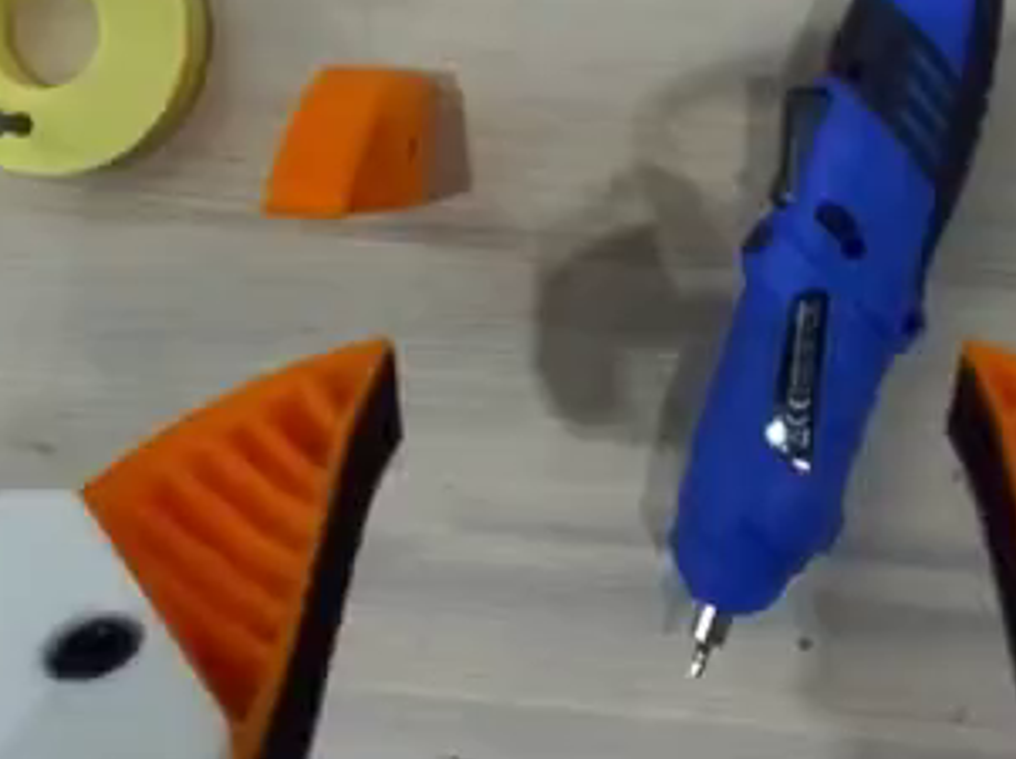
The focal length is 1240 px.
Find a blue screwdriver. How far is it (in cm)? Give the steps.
Pixel: (845, 315)
Edge pixels: (740, 269), (921, 325)
Apparent size = √((921 - 740)² + (325 - 269)²) = 189 px
Actual size ≈ 5.3 cm
Depth = focal length × actual size / apparent size = 1240 × 5.3 / 189 = 34.8 cm
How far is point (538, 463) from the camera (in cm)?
39.2
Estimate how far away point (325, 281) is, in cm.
38.8
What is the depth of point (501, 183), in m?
0.382
